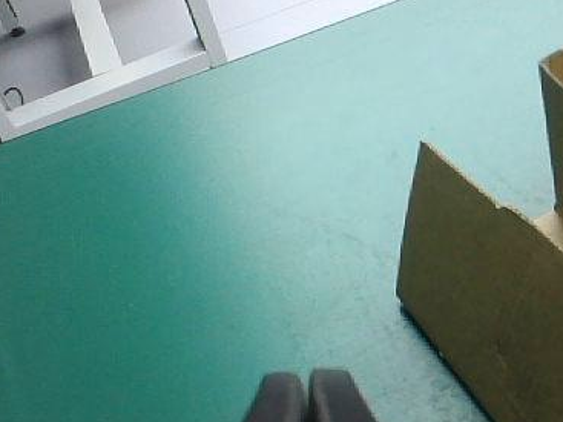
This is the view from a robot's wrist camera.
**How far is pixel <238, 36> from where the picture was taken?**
225.8 centimetres

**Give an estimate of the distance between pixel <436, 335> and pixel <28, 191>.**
33.4 centimetres

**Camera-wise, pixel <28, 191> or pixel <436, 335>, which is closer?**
pixel <436, 335>

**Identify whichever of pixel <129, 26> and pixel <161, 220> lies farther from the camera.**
pixel <129, 26>

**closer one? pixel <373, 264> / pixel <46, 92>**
pixel <373, 264>

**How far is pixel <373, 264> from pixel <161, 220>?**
15.3 centimetres

